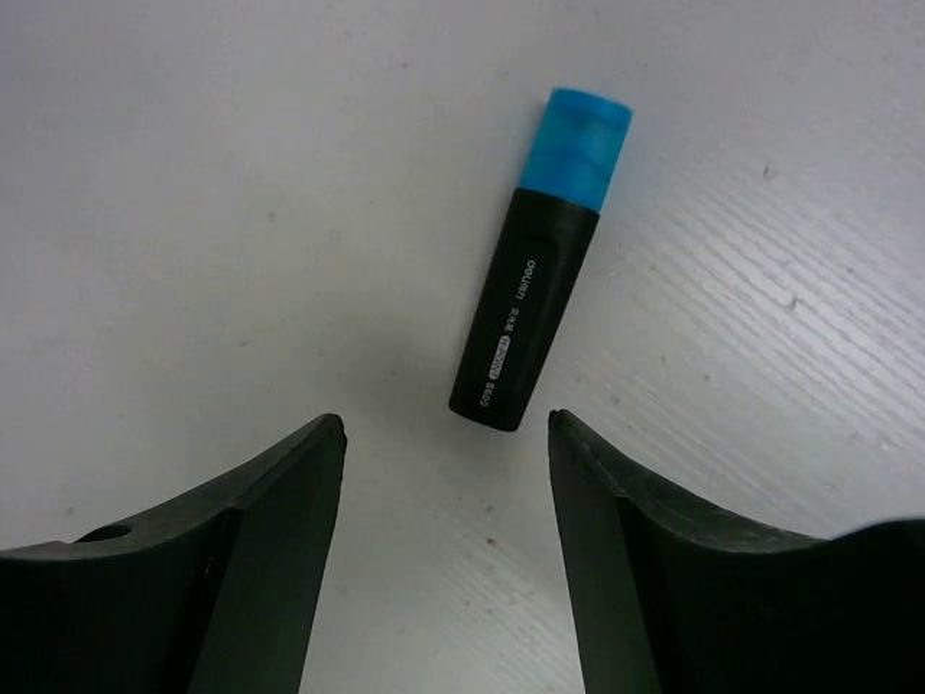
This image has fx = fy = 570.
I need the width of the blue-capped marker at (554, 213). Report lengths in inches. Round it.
1 in

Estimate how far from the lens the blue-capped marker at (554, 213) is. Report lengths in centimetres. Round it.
17 cm

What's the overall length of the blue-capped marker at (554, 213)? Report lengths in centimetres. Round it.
10 cm

